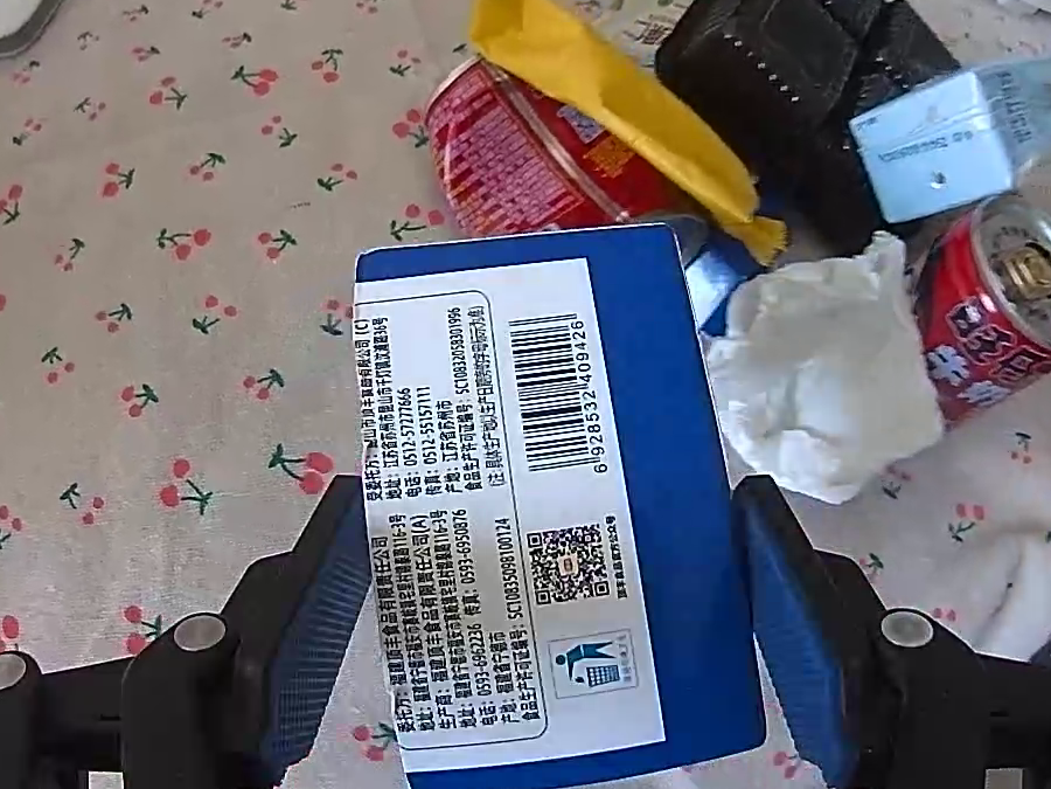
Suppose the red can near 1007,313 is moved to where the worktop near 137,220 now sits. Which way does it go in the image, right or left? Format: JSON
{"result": "left"}
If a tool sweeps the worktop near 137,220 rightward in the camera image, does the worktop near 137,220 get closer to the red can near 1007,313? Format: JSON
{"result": "yes"}
